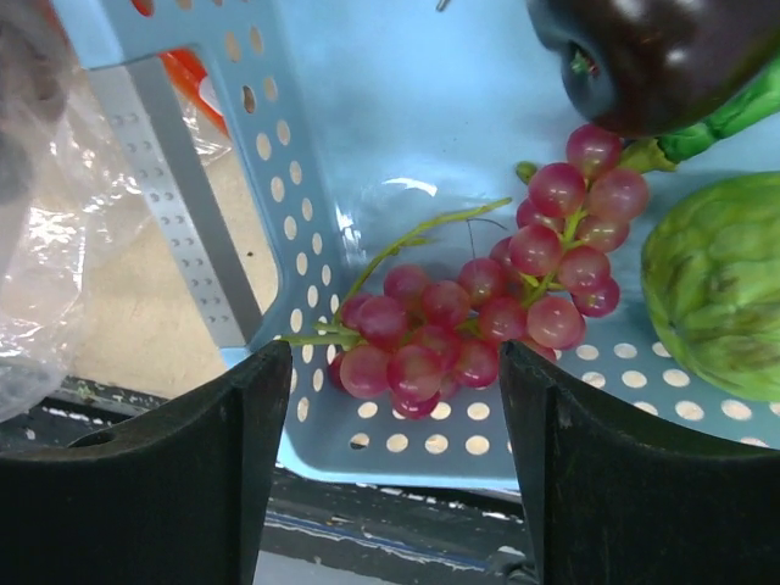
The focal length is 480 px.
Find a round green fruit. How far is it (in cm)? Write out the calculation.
Position in the image: (711, 258)
Edges: (710, 187), (710, 382)
Size in pixels = 382 - 187 = 195 px
Actual size ≈ 6.1 cm
Depth = focal length * actual size / size in pixels = 480 * 6.1 / 195 = 15.0 cm
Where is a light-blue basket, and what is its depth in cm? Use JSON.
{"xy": [374, 92], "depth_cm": 17.3}
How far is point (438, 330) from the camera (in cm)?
16.6
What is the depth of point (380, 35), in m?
0.162
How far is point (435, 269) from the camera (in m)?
0.210
